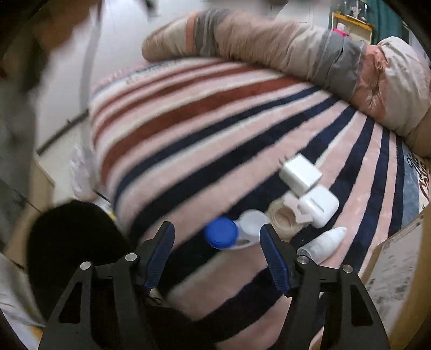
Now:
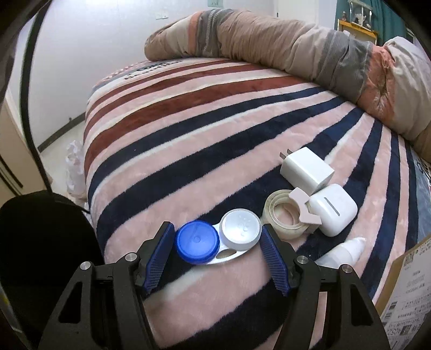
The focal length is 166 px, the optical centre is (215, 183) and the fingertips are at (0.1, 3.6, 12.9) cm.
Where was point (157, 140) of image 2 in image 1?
[174, 150]
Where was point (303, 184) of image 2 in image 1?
[297, 186]
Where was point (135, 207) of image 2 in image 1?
[162, 209]
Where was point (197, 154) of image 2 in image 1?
[211, 162]
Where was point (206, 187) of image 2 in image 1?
[221, 191]
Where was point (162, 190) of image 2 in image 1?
[184, 194]
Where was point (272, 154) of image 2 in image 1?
[272, 160]
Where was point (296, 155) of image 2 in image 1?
[291, 162]
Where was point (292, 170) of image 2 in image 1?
[288, 175]
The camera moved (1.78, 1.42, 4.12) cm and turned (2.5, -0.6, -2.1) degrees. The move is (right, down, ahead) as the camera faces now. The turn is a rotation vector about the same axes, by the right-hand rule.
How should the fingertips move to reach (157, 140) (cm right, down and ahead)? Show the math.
Same point in image 1: (174, 150)
Lens distortion: too large to triangulate
Depth by eye ≈ 20.1 cm
Right of the camera ≈ -7.5 cm
Down from the camera ≈ -5.5 cm
From the fingertips = (right, down, depth) − fingertips = (-7.5, -5.5, 20.1) − (0.1, 3.6, 12.9) = (-7.6, -9.1, 7.2) cm
Is that point where the fingertips would close? no
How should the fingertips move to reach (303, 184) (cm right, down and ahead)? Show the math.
Same point in image 1: (297, 186)
Lens distortion: too large to triangulate
Depth by eye ≈ 13.8 cm
Right of the camera ≈ 8.2 cm
Down from the camera ≈ 0.0 cm
From the fingertips = (right, down, depth) − fingertips = (8.2, 0.0, 13.8) − (0.1, 3.6, 12.9) = (8.1, -3.6, 0.9) cm
Is that point where the fingertips would close? no
